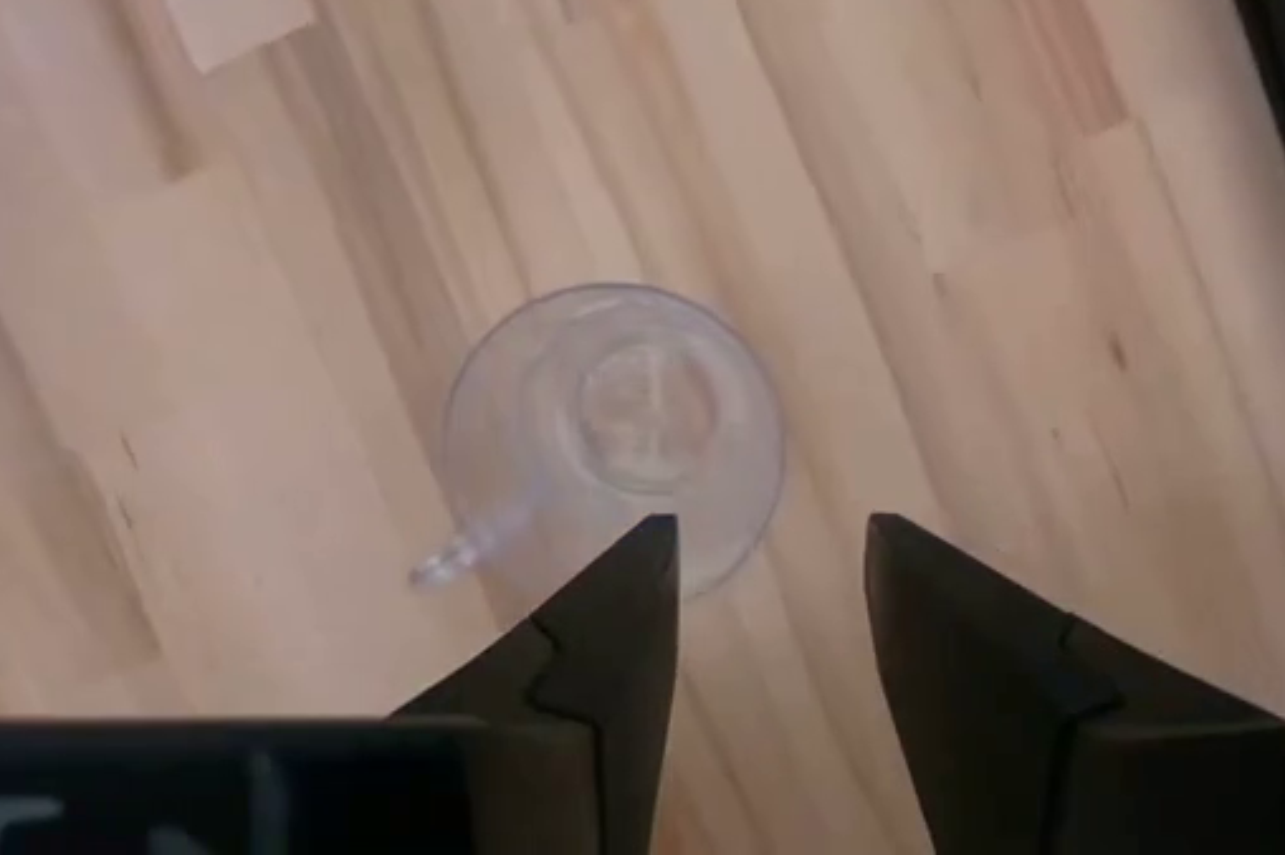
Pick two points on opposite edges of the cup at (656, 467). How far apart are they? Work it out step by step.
Real span ≈ 10.8 cm
Opposite edges: (442, 426), (780, 492)
Span in pixels = √((780 - 442)² + (492 - 426)²) = 344 px
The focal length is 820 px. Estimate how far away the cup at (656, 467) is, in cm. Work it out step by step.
Distance from the camera = focal length · real span / span in pixels = 820 · 10.8 / 344 = 25.7 cm
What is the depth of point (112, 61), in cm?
25.1
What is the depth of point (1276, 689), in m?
0.26
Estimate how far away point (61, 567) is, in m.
0.27
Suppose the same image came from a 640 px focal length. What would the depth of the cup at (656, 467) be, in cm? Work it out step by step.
Distance from the camera = focal length · real span / span in pixels = 640 · 10.8 / 344 = 20.1 cm
